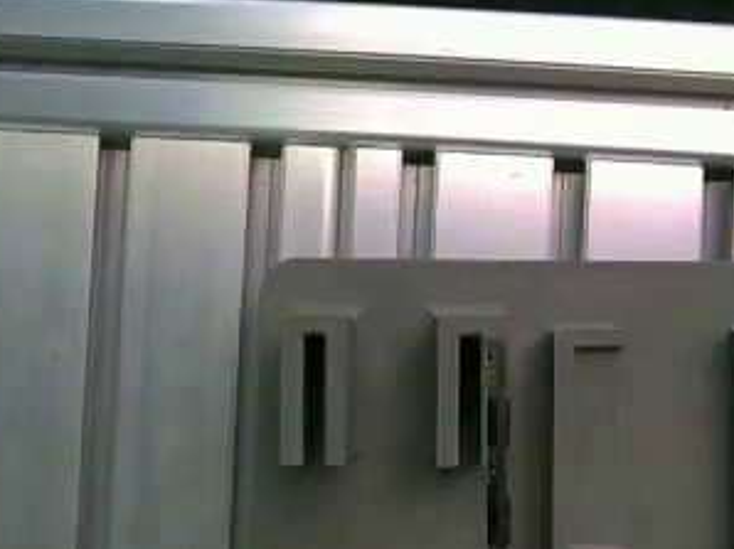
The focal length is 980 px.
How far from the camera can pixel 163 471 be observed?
0.25 meters

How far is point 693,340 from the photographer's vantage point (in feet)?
0.80

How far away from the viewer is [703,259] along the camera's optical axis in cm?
25.4

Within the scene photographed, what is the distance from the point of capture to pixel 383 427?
0.24 metres

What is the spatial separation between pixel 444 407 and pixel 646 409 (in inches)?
2.04

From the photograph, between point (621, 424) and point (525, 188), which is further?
point (525, 188)

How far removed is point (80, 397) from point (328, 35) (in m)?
0.11

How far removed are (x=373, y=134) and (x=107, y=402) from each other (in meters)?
0.10

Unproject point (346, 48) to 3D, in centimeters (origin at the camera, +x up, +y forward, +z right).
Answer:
(5.9, 25.7, -0.5)

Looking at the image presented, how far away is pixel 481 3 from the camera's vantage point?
3.582 ft

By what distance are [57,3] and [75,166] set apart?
42 mm

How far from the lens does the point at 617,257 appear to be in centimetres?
25.1

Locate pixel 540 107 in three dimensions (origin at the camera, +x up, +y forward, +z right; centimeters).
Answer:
(4.4, 25.5, 4.6)

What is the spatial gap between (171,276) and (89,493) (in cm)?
6.0

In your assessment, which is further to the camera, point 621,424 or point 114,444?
point 114,444

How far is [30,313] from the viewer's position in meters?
0.26

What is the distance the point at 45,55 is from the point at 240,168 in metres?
0.06

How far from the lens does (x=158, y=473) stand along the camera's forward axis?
0.25 m

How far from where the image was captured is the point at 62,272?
0.26 metres

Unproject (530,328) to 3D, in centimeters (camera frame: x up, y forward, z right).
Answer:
(-1.4, 24.4, 4.1)
